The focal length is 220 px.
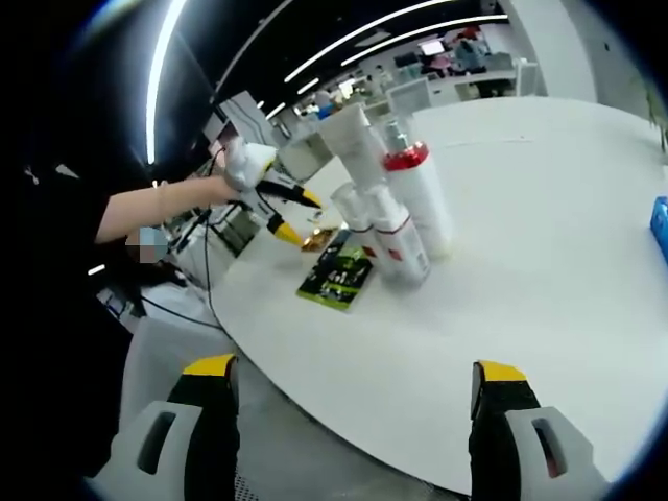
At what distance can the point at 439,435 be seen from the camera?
0.390 ft

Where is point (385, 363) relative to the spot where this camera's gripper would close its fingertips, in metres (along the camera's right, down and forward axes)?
(0.025, 0.044, 0.063)

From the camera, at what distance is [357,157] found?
201 millimetres

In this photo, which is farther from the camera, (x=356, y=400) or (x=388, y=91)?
(x=388, y=91)

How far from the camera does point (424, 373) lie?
0.17 m

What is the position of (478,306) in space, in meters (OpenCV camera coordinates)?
(0.126, 0.045, 0.181)

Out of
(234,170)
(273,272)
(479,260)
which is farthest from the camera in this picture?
(273,272)

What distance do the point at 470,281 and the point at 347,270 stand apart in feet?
0.54

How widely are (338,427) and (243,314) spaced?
0.951 ft

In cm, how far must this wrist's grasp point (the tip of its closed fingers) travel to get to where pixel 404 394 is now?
8.0

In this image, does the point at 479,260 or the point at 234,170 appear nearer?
the point at 479,260

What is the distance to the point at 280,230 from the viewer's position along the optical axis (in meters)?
0.35

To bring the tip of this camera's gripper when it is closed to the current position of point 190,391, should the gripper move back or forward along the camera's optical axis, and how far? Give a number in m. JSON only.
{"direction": "back", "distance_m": 0.067}

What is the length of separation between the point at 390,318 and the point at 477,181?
0.889 feet

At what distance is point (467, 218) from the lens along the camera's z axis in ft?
0.87

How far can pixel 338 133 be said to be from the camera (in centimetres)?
19.1

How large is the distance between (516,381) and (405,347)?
13.7 cm

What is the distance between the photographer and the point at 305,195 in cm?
39.7

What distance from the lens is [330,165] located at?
2.636 ft

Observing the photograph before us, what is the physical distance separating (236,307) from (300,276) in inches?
6.82

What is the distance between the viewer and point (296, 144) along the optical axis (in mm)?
3462

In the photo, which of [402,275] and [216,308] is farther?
[216,308]

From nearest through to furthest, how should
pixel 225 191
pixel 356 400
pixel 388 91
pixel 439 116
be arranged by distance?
pixel 356 400, pixel 225 191, pixel 439 116, pixel 388 91

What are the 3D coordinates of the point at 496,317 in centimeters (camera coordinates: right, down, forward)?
(13.6, 5.4, 16.3)

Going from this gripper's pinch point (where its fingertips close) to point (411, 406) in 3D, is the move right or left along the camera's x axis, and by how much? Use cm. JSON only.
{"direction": "right", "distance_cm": 4.3}

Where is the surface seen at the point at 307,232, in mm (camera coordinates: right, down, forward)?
(-86, -58, 472)

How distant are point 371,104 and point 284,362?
287.5 centimetres
